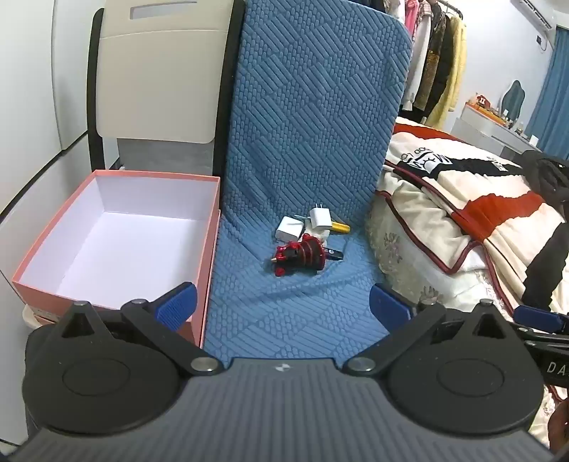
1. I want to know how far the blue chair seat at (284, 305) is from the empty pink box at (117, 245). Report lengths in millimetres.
Just about 374 mm.
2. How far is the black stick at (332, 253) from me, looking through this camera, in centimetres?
Somewhere near 59.6 cm.
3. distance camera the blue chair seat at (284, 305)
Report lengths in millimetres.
I'd estimate 475 mm.
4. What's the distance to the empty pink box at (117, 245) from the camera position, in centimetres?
Roughly 50.3 cm.
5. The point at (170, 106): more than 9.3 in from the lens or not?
Yes.
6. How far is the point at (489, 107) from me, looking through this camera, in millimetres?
That's 2225 mm.
